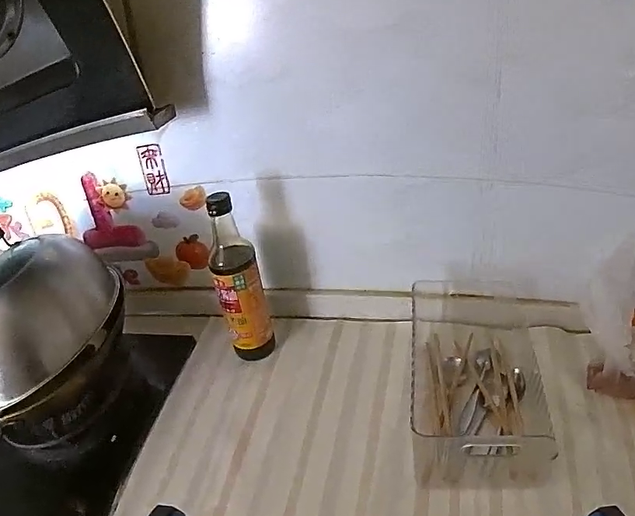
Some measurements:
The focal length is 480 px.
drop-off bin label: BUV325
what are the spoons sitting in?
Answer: The spoons are in a clear plastic container on the striped surface.
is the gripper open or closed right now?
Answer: It looks open, with the two dark tips at the bottom edge set far apart.
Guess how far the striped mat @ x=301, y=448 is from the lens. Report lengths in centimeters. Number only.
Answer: 52.4
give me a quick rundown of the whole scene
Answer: It's a kitchen counter with a striped surface against a pale wall that has colorful stickers on it. A pan with a domed metal lid sits on a black stove at left, with a dark-capped bottle with an orange label near it. Toward the right there's a clear bin of spoons and wooden sticks, plus part of a plastic bag at the edge.
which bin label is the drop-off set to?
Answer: The drop-off bin label is BUV325.
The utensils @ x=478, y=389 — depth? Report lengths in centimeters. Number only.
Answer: 55.7
